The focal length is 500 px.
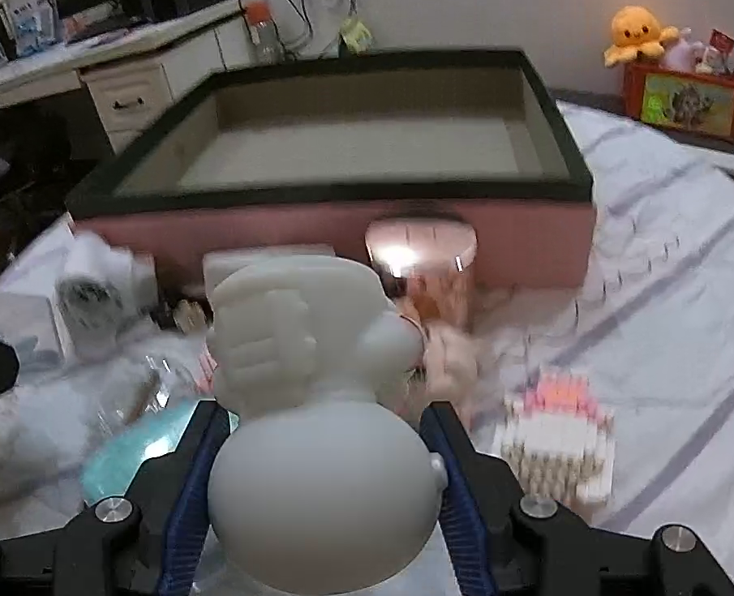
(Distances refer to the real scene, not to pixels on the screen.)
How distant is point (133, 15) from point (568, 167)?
1645 mm

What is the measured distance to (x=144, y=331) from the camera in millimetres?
237

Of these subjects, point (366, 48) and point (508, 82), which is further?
point (366, 48)

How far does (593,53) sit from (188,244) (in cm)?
132.4

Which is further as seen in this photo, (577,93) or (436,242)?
(577,93)

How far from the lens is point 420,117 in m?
0.390

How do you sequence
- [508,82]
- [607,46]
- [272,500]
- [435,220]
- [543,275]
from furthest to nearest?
[607,46] > [508,82] > [543,275] > [435,220] > [272,500]

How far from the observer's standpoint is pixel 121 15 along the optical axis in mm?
1408

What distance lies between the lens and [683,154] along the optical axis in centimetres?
31.5

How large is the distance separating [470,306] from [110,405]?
171 mm

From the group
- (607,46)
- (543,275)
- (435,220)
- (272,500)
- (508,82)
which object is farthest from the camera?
(607,46)

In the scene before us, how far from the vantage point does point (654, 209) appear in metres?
0.266

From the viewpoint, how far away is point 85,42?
1296mm

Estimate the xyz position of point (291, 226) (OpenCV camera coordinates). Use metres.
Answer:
(-0.035, -0.033, 0.231)

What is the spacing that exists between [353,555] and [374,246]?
0.134m

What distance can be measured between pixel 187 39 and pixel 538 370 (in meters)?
1.270

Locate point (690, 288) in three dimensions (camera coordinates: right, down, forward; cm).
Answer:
(16.5, -0.4, 21.5)

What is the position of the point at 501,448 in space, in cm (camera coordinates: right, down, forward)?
(4.3, 4.7, 15.0)

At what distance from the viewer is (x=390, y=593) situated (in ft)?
0.442

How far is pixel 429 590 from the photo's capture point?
134mm

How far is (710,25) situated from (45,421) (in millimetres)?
1541

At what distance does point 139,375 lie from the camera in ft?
0.689

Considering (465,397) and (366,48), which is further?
(366,48)
